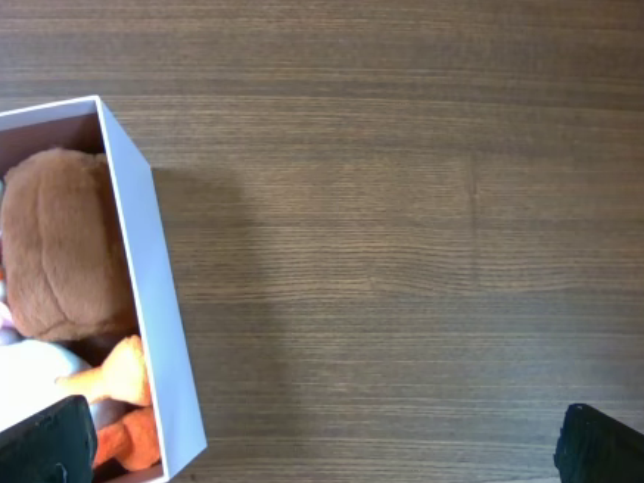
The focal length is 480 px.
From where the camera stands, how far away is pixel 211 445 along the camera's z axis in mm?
291

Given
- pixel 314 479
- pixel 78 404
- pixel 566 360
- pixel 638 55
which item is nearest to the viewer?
pixel 78 404

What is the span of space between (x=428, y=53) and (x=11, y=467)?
14.61 inches

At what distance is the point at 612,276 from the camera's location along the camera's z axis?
13.02 inches

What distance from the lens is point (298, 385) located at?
11.90 inches

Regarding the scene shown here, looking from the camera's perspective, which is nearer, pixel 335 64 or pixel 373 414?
pixel 373 414

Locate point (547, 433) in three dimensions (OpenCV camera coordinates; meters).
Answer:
(0.146, 0.124, 0.302)

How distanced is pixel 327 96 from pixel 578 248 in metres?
0.21

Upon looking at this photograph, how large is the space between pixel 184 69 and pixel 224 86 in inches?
1.27

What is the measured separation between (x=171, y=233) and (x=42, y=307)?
0.331ft

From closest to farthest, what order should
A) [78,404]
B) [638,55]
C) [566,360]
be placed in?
[78,404], [566,360], [638,55]

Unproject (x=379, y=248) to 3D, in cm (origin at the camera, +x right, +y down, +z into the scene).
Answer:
(4.0, 0.5, 32.7)

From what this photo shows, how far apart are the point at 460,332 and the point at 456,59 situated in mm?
209

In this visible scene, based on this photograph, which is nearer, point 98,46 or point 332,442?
point 332,442

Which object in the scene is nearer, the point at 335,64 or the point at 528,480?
the point at 528,480

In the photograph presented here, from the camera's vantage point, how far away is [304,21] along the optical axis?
0.37 meters

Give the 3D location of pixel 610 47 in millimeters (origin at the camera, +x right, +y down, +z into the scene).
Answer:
(234, -157, 379)

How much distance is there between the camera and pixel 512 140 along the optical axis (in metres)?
0.35

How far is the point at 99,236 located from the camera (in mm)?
244

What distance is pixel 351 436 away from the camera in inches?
11.65

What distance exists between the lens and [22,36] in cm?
35.7

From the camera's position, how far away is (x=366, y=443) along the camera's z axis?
0.968 feet

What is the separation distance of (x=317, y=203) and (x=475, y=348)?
14.4 cm
